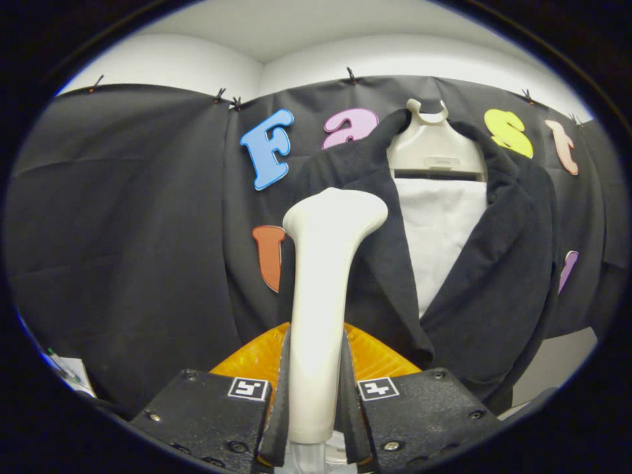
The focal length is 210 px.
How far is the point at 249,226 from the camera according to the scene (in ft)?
2.652

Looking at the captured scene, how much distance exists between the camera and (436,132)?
8.32 inches

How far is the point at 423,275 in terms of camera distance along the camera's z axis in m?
0.214

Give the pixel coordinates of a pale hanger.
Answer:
(435, 148)

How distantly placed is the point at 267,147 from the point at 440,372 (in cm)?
88.0

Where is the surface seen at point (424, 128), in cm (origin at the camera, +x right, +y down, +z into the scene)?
(14.3, -16.8, 21.8)

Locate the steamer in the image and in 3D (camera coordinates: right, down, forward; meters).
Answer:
[322, 284], at (0.004, 0.033, 0.126)

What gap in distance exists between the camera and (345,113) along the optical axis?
632 millimetres

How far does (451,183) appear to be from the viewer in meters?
0.199

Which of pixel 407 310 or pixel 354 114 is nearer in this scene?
pixel 407 310

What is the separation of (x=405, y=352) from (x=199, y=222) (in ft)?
2.592

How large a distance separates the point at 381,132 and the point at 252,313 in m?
0.831

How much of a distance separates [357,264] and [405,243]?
0.058 metres

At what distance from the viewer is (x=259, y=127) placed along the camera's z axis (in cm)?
76.8

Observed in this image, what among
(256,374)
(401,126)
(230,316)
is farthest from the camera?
(230,316)

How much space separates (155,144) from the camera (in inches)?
19.94

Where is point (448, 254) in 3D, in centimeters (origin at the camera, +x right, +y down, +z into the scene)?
(14.8, 2.2, 20.2)

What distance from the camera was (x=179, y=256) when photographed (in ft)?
2.116

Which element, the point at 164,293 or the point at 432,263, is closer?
the point at 432,263

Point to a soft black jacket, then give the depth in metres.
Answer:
[483,276], 0.173 metres
